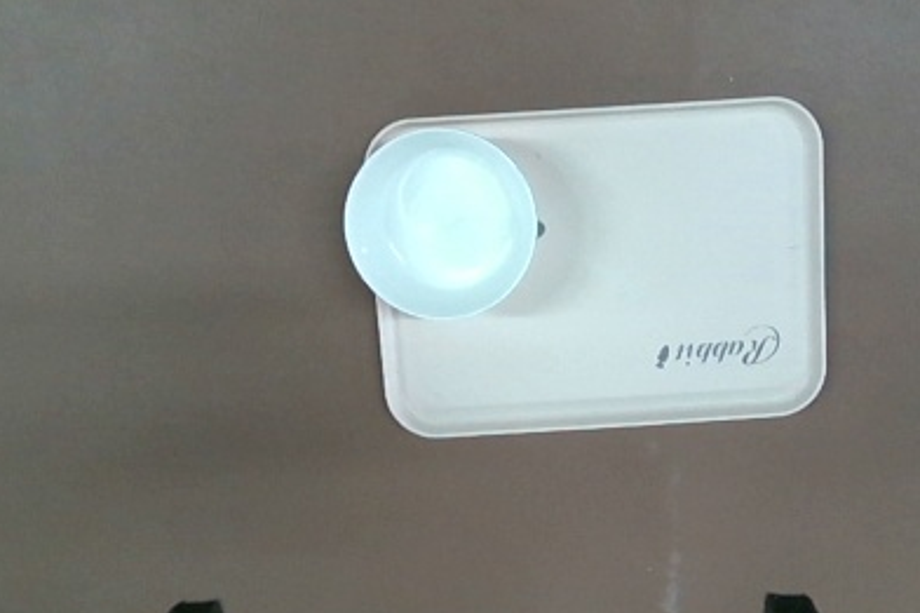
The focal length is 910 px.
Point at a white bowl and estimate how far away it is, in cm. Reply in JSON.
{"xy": [442, 224], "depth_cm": 60.1}
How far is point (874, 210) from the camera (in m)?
0.622
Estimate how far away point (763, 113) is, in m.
0.609
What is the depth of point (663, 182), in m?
0.616
